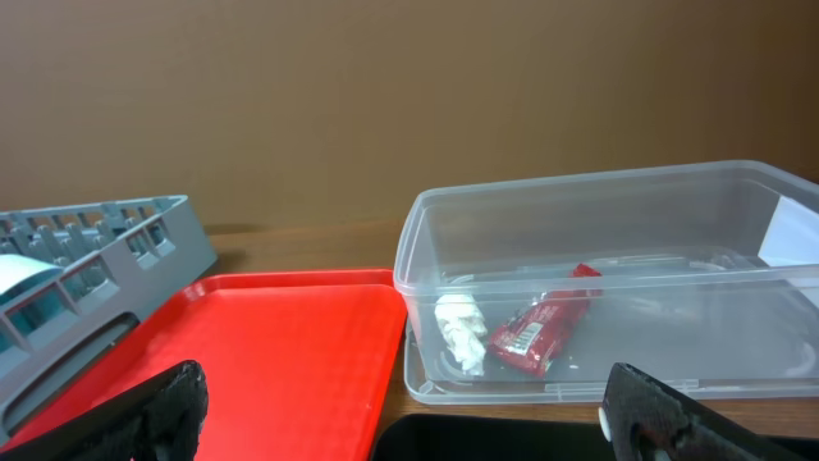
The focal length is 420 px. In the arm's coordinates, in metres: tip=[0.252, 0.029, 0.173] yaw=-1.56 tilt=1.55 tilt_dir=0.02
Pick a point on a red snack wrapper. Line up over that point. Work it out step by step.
Red snack wrapper: at (527, 341)
Spot straight below the gripper: below the image
Gap right in the image: about 0.064 m
Gap up in the image: about 0.156 m
Image right, in the arm's axes = (cos(yaw), sin(yaw)) = (cos(-1.56), sin(-1.56)) = (0.011, -1.000)
Image up, in the arm's axes = (-sin(yaw), cos(yaw)) = (1.000, 0.011)
Move = gap right * image right + gap up * image up = 0.064 * (0.011, -1.000) + 0.156 * (1.000, 0.011) = (0.157, -0.062) m
New position = tip + move = (0.252, 0.029) + (0.157, -0.062) = (0.409, -0.033) m
Distance to move = sqrt(0.157^2 + (-0.062)^2) = 0.169 m
Lined up to begin with (within 0.02 m)? 0.169 >= 0.02, so no
